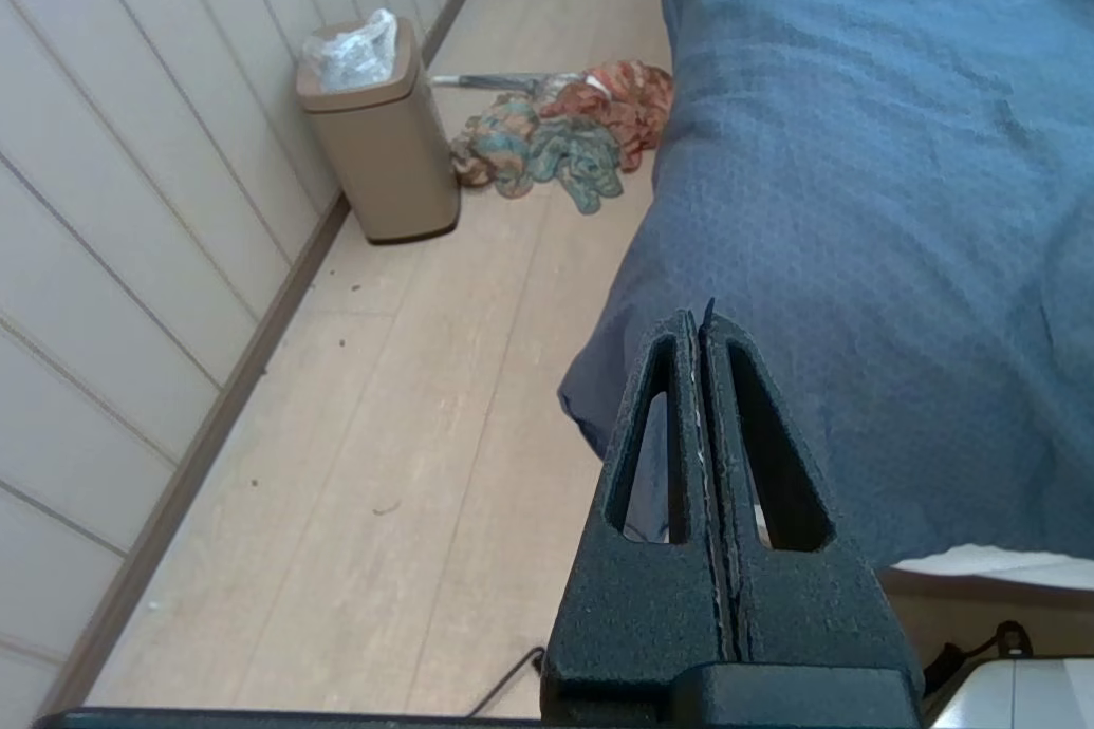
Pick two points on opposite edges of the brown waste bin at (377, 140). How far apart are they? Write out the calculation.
Actual size ≈ 19.2 cm
Edges: (329, 158), (439, 119)
Apparent size = √((439 - 329)² + (158 - 119)²) = 117 px
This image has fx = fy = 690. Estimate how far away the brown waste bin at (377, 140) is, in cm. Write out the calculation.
Depth = focal length × actual size / apparent size = 690 × 19.2 / 117 = 113.2 cm
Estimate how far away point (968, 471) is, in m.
0.392
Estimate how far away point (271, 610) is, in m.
0.926
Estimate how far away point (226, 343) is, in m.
1.102
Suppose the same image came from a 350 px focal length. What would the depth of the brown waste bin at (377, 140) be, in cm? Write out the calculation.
Depth = focal length × actual size / apparent size = 350 × 19.2 / 117 = 57.4 cm
